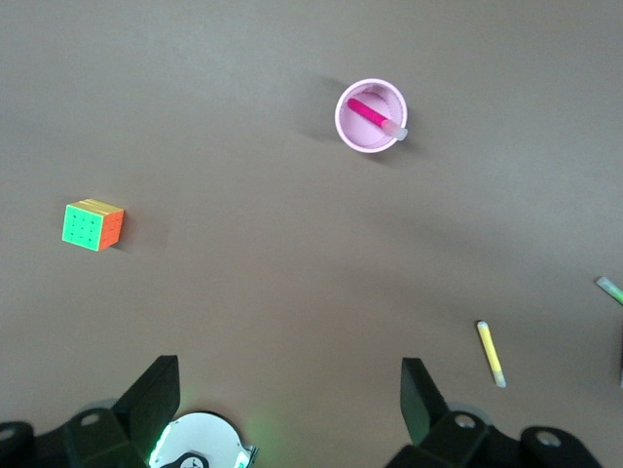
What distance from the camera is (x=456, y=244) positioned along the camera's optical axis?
2.005 feet

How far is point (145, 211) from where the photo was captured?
2.061 ft

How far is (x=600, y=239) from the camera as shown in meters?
0.59

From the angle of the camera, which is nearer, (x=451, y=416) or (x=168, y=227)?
(x=451, y=416)

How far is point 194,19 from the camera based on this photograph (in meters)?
0.55

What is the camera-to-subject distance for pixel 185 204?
24.47 inches

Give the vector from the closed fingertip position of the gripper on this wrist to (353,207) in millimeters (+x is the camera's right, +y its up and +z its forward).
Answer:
(73, 112, 441)

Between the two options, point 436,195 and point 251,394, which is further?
point 251,394

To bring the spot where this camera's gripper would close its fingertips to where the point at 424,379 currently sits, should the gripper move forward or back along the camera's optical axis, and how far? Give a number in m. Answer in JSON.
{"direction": "back", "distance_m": 0.033}

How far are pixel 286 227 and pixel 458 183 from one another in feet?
0.92

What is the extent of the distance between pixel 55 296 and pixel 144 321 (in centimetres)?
16.8

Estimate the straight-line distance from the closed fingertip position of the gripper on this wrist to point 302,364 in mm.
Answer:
546

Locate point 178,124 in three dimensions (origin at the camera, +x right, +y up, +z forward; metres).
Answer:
(-0.213, 0.178, 0.589)

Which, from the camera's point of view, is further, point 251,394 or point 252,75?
point 251,394

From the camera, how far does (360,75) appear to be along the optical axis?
55.5 cm

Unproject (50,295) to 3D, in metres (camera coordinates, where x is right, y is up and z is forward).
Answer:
(-0.481, -0.105, 0.681)

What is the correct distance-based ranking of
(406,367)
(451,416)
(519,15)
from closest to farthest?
1. (451,416)
2. (406,367)
3. (519,15)

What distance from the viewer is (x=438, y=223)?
0.60m

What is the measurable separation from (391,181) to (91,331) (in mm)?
604

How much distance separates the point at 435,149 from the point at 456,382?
0.41m

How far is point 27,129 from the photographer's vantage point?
1.984 ft

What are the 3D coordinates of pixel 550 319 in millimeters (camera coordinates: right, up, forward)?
(400, -137, 634)

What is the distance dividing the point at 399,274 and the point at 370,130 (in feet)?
0.78

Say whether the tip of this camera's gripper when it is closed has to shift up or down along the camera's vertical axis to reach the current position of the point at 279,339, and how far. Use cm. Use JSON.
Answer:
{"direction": "down", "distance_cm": 11.9}

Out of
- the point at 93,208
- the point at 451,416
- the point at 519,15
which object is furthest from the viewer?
the point at 93,208

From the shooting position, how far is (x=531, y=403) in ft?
2.22

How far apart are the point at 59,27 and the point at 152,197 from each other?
11.03 inches
